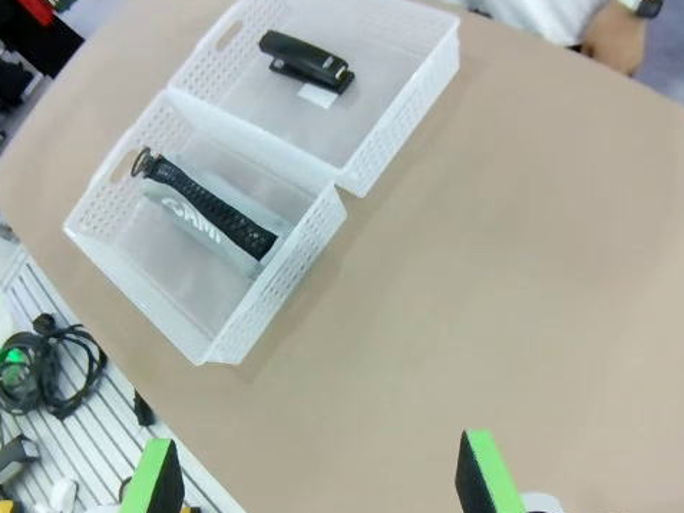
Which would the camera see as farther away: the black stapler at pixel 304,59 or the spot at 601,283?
The black stapler at pixel 304,59.

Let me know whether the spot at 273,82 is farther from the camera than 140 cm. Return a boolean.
False

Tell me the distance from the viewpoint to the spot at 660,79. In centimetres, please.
141.5 cm.

